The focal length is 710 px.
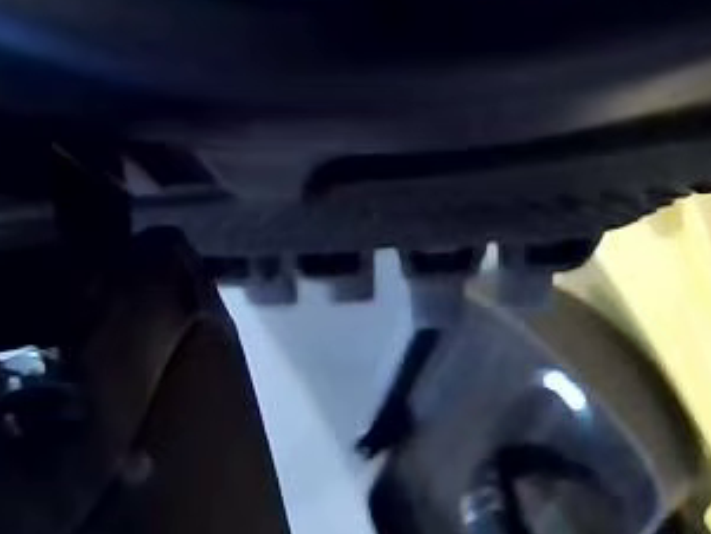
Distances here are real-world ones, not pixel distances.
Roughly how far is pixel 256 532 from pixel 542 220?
4.4 centimetres

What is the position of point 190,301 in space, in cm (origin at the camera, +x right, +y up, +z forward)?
(-1.7, -0.3, 7.0)

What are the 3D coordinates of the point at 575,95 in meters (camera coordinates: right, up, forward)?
(0.017, 0.013, 0.058)

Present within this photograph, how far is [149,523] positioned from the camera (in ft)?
0.187

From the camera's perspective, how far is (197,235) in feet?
0.249

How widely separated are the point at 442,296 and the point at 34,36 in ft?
0.256

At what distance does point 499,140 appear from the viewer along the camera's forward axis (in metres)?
0.062

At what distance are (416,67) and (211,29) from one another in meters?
0.015

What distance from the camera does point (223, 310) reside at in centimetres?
7.9

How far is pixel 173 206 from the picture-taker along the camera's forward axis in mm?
72

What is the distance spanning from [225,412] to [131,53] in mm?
35

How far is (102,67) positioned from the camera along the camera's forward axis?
0.053 metres

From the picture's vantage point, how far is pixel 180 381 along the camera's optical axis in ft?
0.215

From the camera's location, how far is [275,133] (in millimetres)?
60

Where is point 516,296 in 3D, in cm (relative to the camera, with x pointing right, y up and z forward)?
(2.3, -0.4, 10.5)

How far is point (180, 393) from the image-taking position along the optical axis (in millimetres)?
65

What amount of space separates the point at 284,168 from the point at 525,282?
0.144 ft
